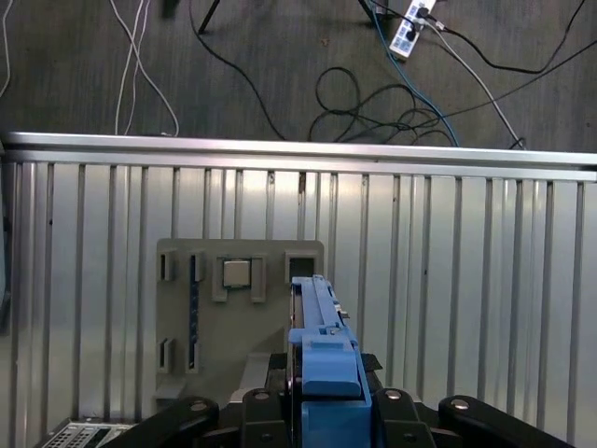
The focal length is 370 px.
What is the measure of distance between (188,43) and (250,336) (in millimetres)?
1196

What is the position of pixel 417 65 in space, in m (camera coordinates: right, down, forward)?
(0.434, -0.581, 1.316)

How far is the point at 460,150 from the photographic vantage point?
46.8cm

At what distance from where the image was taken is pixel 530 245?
0.471m

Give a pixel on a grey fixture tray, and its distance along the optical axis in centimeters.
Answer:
(210, 327), 45.9 centimeters

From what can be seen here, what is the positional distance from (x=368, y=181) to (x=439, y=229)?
10.9cm

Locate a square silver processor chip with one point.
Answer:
[235,273]

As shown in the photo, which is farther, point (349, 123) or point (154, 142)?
point (349, 123)

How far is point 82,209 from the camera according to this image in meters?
0.468

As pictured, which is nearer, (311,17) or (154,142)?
(154,142)

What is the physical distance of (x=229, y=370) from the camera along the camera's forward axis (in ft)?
1.508

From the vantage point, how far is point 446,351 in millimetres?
471

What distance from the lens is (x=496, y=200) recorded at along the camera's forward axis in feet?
1.544

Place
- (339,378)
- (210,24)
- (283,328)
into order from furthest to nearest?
(210,24)
(283,328)
(339,378)

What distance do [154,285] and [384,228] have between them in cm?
30.1

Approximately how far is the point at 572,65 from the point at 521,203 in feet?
4.132

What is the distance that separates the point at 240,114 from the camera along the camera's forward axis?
1.307 m

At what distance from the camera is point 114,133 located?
4.276 feet

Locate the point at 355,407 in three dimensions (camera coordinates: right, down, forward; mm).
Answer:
(18, 53, 109)
